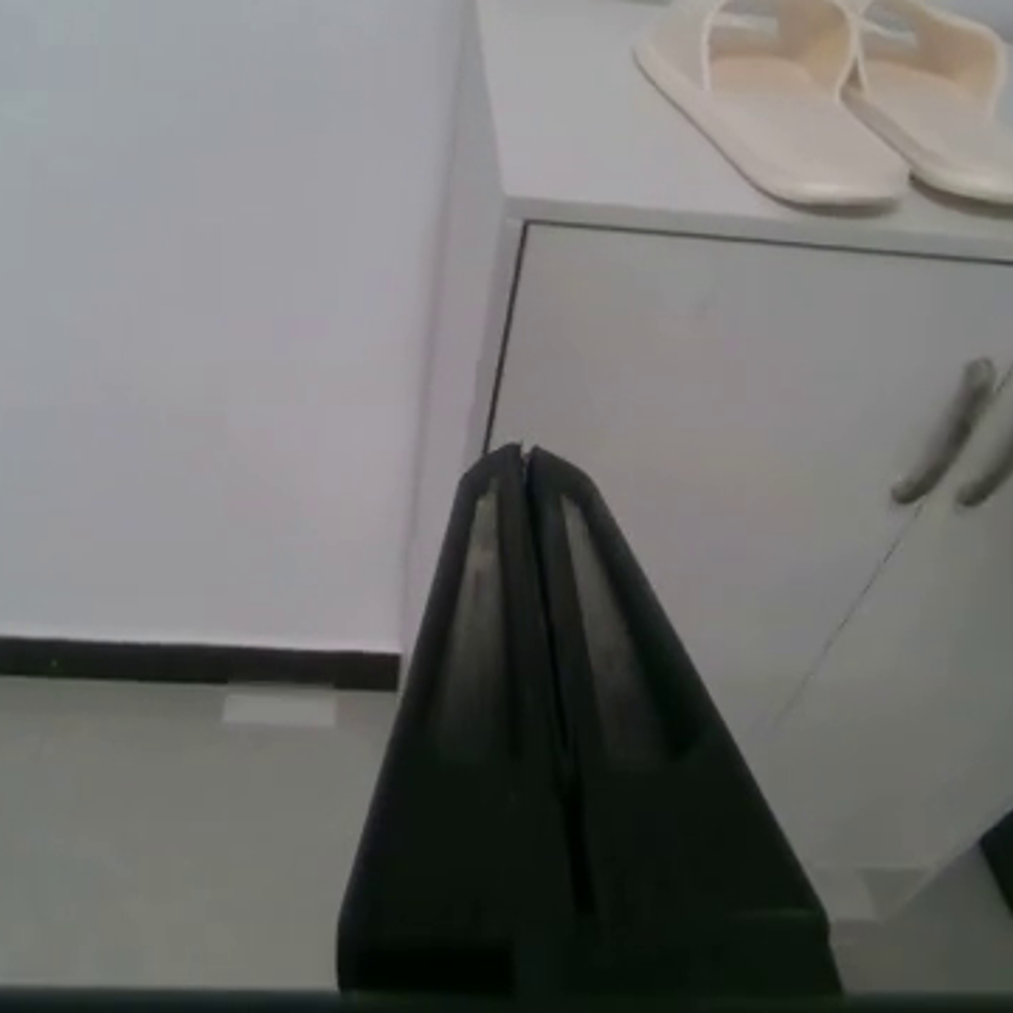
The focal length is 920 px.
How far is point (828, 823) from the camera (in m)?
0.697
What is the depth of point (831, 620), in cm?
50.6
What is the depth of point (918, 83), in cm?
41.1
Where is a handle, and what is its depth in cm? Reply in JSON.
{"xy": [980, 375], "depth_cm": 38.1}
